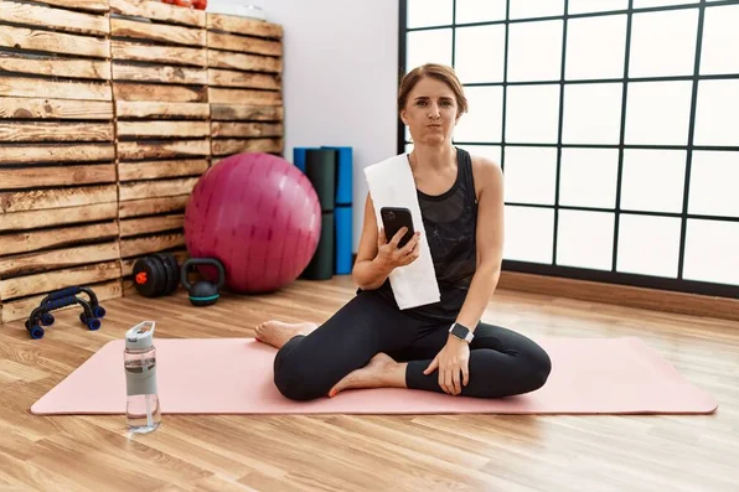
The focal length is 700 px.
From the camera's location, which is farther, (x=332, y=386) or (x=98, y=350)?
(x=98, y=350)

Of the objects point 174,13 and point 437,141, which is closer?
point 437,141

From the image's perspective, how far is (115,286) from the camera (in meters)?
3.37

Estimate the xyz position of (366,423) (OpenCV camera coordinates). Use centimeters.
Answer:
(-1, 48, 189)

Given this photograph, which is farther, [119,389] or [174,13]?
[174,13]

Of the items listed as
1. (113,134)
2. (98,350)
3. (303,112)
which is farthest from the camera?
(303,112)

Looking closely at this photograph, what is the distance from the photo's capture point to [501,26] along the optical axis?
357 cm

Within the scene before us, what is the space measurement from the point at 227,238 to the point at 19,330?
0.92m

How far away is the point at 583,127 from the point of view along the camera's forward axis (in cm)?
340

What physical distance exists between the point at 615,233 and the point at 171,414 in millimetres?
2264

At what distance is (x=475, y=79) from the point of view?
3.72 meters

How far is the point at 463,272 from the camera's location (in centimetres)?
209

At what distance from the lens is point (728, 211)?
305 cm

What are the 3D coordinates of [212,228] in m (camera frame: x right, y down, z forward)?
(-0.72, -0.08, 3.21)

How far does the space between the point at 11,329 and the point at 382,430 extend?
178 cm

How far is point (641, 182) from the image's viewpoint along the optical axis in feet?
10.7

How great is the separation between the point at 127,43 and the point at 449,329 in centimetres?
219

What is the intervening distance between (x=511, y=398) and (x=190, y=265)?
1.81 meters

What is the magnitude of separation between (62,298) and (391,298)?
4.95 ft

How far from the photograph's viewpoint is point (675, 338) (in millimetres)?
2686

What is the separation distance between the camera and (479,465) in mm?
1642

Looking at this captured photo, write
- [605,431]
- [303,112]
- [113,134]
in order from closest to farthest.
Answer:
[605,431], [113,134], [303,112]

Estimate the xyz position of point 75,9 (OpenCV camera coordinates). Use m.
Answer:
(-1.29, -1.04, 3.08)
